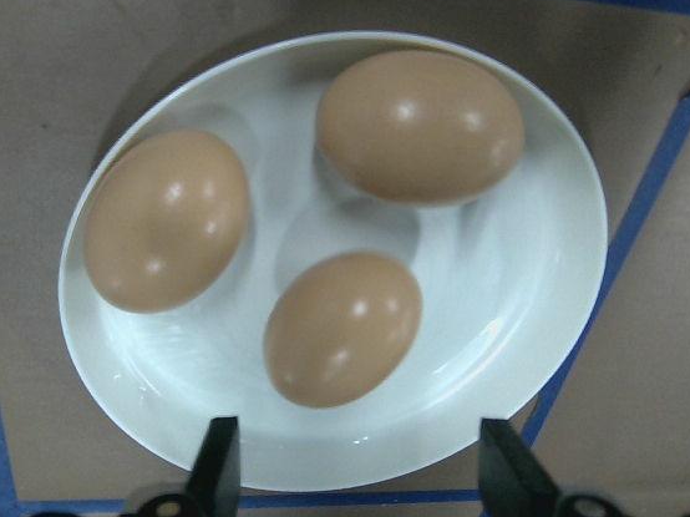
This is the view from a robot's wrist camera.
(1) If only the left half of the picture were kept, would the part of the plate seen at (506, 264) be cropped out?
Solution: Yes.
(2) Which would need the smaller protective sleeve, the egg seen at (168, 209) or the plate seen at (506, 264)?
Solution: The egg.
(3) Which would use up less space in a suitcase: the plate seen at (506, 264) or the egg seen at (168, 209)?
Solution: The egg.
